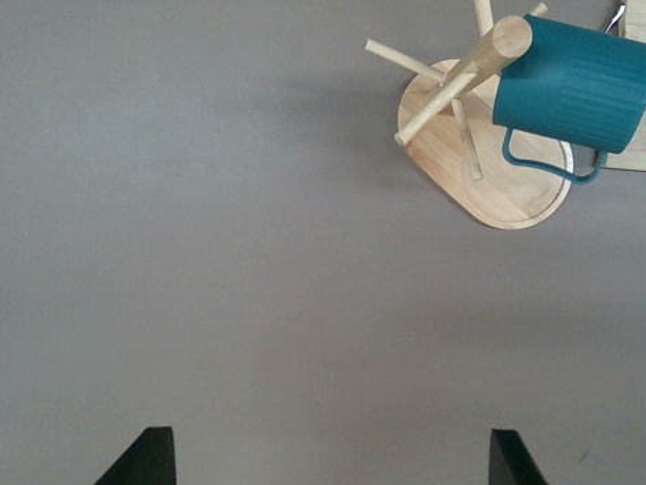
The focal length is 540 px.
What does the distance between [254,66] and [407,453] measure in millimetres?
490

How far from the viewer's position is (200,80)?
1.985ft

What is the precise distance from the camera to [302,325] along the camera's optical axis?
24.87 inches

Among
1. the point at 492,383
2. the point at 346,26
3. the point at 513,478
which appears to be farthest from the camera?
the point at 492,383

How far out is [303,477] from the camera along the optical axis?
654mm

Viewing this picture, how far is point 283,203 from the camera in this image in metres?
0.616

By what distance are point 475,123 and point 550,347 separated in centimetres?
28.2

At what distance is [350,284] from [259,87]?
24.4 cm

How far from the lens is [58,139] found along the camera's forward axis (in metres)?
0.619

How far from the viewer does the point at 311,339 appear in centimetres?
63.3

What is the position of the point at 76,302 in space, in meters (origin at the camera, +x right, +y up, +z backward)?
(-0.286, -0.070, -0.640)

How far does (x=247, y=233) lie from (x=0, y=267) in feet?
0.941

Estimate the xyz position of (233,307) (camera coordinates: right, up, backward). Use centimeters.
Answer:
(-10.4, -7.7, -63.3)

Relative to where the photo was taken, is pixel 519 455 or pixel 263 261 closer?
pixel 519 455

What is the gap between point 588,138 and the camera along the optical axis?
0.362 metres

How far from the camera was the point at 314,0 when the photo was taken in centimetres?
58.9

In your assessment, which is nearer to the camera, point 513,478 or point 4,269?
point 513,478

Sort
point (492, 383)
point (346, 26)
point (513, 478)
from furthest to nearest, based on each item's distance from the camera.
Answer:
1. point (492, 383)
2. point (346, 26)
3. point (513, 478)

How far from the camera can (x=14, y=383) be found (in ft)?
2.150

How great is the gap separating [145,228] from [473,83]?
0.408 meters

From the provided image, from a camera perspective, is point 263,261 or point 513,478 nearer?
point 513,478

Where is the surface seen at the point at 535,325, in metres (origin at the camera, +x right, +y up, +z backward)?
(0.254, -0.100, -0.619)

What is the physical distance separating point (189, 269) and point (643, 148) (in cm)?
53.5
